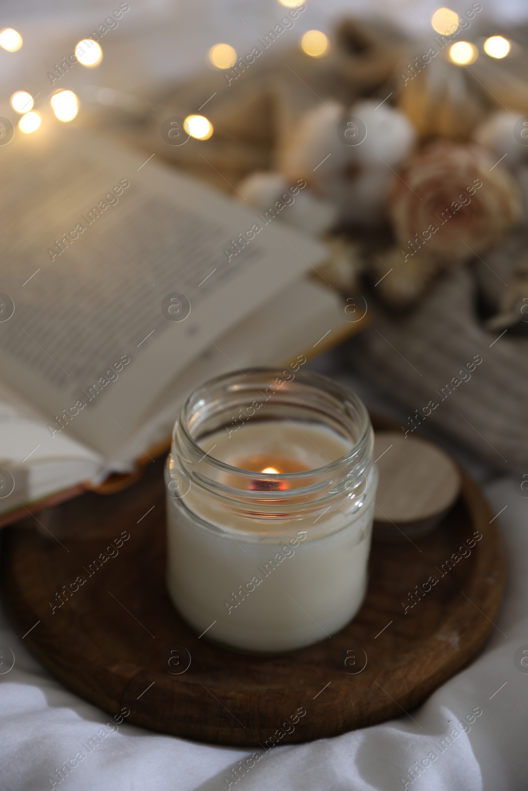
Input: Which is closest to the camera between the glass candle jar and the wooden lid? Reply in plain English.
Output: Going with the glass candle jar.
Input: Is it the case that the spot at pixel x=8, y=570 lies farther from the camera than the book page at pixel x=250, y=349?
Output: no
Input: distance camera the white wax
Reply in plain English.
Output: Approximately 13.2 in.
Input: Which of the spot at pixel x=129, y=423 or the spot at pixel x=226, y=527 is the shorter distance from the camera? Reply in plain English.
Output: the spot at pixel x=226, y=527
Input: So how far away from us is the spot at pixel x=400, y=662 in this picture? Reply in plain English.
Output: 13.7 in.
